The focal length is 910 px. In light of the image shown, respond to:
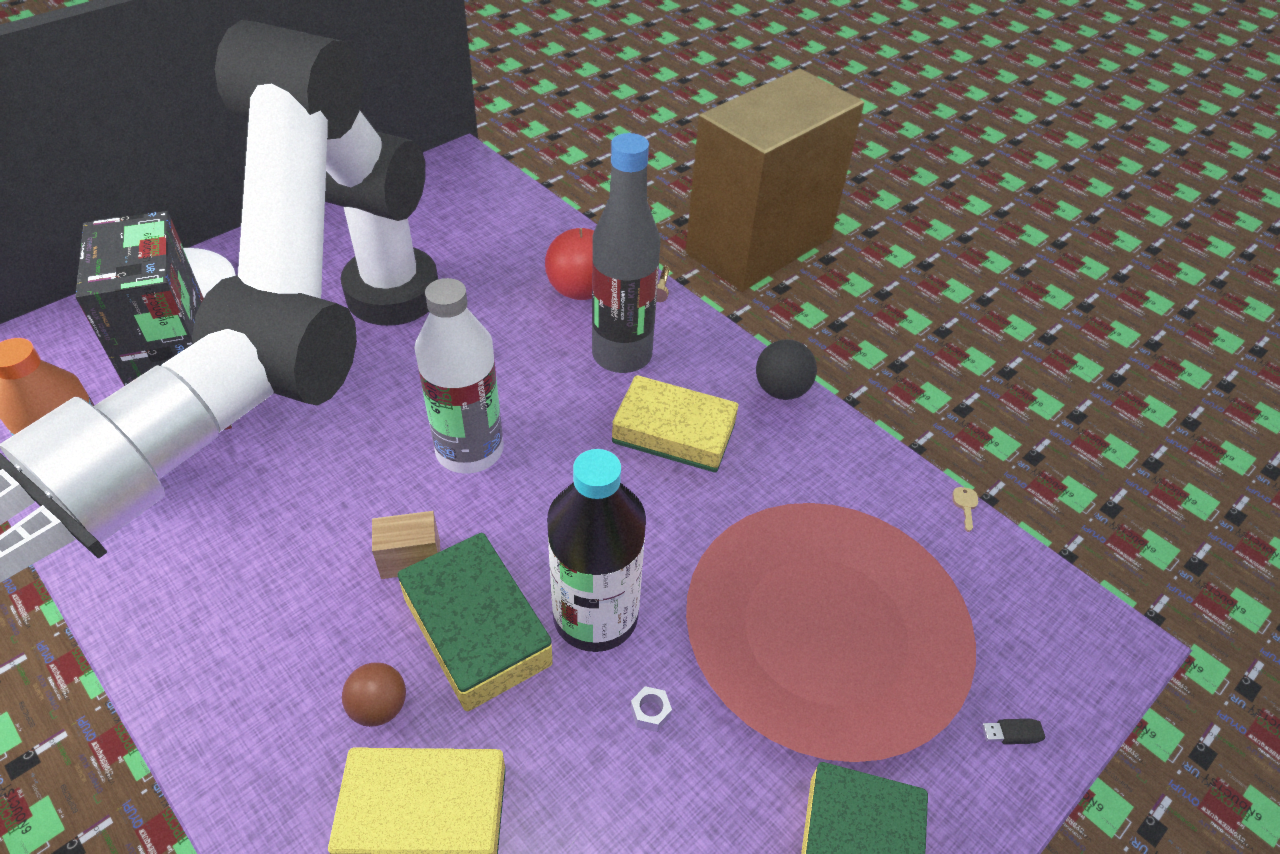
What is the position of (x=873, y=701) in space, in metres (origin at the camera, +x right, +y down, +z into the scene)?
(0.170, 0.200, 0.663)

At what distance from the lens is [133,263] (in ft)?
2.299

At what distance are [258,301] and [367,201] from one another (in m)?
0.235

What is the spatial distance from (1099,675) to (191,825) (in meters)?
0.652

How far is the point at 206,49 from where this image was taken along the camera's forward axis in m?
0.874

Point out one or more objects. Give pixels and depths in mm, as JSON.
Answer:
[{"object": "block", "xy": [403, 541], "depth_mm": 696}, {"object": "nut", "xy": [654, 698], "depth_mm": 656}]

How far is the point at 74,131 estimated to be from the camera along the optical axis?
2.742ft

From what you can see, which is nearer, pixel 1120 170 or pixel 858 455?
pixel 858 455

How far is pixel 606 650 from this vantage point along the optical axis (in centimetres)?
68.7

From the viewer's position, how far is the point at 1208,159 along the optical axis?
241.8cm

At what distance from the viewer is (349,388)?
33.60 inches

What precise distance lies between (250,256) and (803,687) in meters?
0.497

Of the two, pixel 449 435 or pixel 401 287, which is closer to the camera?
pixel 449 435

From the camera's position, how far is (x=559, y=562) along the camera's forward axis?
612mm

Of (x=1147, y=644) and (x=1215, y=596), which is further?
(x=1215, y=596)

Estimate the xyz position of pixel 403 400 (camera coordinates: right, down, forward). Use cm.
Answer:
(-22.0, -2.5, 84.6)

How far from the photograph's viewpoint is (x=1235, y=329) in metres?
1.964

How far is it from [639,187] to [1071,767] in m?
0.543
